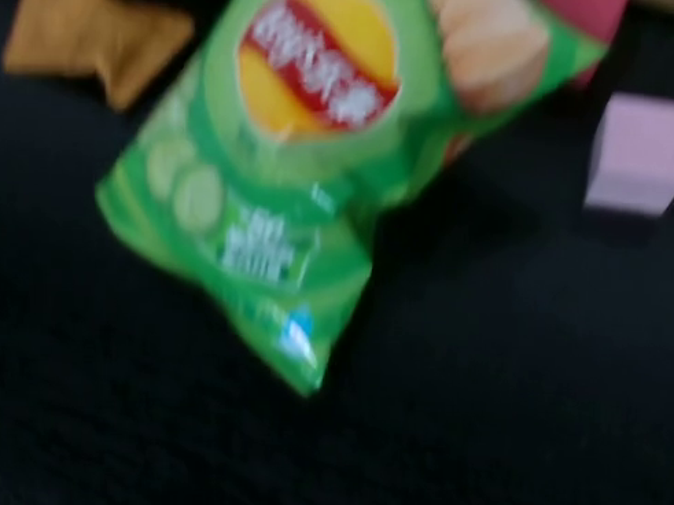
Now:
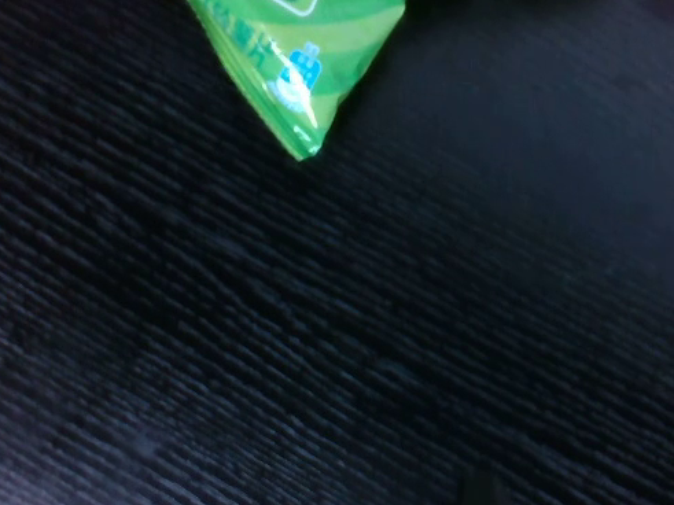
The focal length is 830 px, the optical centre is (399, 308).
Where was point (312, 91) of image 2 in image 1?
[309, 338]
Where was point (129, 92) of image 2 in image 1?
[173, 366]
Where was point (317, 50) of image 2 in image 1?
[308, 309]
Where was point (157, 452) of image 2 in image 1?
out of view
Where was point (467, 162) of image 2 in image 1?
[444, 373]
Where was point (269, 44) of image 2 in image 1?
[271, 313]
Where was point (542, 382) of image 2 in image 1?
out of view
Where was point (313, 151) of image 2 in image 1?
[317, 384]
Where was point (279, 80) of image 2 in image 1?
[282, 336]
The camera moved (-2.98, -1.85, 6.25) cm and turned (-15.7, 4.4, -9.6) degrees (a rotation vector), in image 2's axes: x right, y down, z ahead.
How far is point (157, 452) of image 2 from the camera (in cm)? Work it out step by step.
In image 1: out of view, so can't triangulate
Estimated depth ≈ 28.4 cm
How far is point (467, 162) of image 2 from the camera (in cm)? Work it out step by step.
In image 1: (444, 373)
Lens distortion: small
With the camera's turn undone = (444, 373) rotated by (15.7, -4.4, 9.6) degrees = (388, 146)
Parallax in x = 388 - 467 = -79 px
Pixels from centre = 388 - 399 = -11 px
Depth = (focal length × move right - pixels from centre × move ahead) / parallax = (830 × (-2.98) - (-11) × 6.25) / (-79) = (-2473.4 - (-68.75)) / (-79) = -2404.65 / (-79) = 30.4 cm
